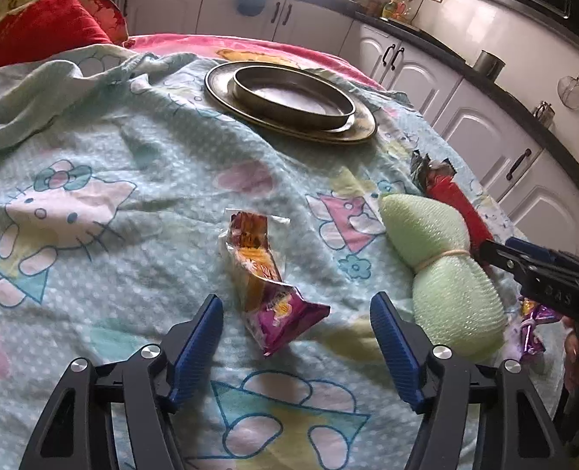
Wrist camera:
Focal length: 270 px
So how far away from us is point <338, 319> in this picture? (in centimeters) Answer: Its depth is about 13 centimetres.
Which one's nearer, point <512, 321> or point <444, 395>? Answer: The nearer one is point <444, 395>.
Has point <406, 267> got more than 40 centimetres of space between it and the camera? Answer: nope
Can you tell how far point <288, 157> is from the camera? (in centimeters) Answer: Roughly 20 centimetres.
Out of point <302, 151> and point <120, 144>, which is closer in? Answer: Point <120, 144>.
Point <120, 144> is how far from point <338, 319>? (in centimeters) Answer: I'd say 20 centimetres.
